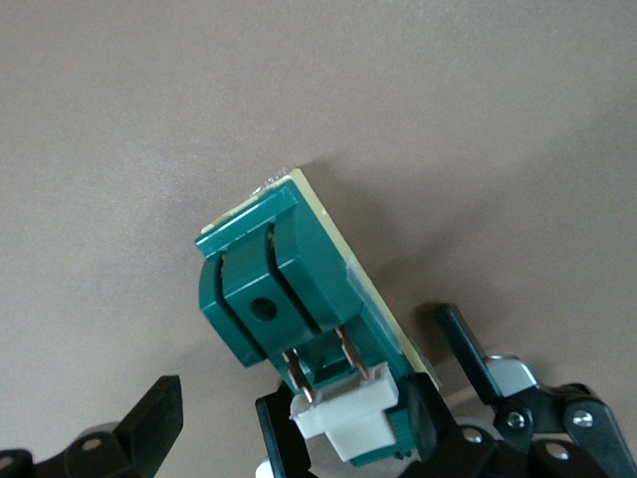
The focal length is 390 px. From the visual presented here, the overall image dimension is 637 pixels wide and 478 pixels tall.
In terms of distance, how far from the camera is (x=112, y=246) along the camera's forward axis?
0.174 m

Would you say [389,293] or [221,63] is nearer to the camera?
[221,63]

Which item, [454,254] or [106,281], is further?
[106,281]

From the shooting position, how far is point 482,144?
13.7 cm

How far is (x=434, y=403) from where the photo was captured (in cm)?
12.4

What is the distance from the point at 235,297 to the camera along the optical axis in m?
0.116

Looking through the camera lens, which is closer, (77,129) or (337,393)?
(337,393)

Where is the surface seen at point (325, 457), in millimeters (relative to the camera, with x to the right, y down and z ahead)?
(3, 111, 197)

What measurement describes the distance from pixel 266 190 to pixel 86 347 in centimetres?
13.7

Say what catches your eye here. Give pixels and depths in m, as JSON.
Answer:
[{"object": "switch", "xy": [290, 289], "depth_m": 0.118}, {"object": "white handle", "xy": [348, 419], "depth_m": 0.137}]

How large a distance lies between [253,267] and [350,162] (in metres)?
0.056

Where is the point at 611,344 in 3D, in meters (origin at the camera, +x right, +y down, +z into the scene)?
(0.119, 0.042, 0.156)

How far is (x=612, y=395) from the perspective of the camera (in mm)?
164

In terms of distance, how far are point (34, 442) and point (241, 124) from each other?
0.757 ft

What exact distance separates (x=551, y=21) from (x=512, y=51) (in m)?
0.014

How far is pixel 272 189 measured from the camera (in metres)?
0.133

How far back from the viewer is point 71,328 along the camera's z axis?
19.4 centimetres

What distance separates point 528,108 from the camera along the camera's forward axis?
0.429 feet
